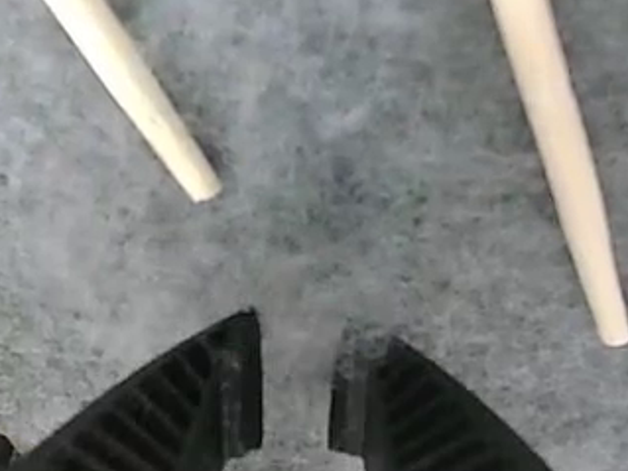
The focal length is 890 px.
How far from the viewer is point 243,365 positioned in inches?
4.49

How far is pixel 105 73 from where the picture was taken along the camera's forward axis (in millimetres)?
106

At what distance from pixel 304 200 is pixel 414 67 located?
24 millimetres

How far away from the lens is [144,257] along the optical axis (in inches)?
5.01

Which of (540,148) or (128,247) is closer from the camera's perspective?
(540,148)

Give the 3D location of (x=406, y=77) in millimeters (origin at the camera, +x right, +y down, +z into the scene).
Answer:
(11, -19, 104)

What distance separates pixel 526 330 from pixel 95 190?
63 mm

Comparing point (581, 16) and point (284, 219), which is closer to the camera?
point (581, 16)

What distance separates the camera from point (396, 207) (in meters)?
0.12

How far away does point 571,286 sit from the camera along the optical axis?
0.12 m

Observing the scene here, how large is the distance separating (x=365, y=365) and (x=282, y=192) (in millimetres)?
31

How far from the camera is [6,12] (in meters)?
0.11

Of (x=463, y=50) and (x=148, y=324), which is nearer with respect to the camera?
(x=463, y=50)

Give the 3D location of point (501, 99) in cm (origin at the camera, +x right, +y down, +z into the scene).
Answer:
(2.2, -1.6, 10.4)

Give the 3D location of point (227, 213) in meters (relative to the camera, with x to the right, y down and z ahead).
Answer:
(-0.012, -0.003, 0.121)

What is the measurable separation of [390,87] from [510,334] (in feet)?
0.14

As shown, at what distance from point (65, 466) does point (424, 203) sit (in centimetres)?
5.3

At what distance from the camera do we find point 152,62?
0.11 m

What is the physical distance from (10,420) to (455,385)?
0.265ft

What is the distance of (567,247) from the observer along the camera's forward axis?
116mm

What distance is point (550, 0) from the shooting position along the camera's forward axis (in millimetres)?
96
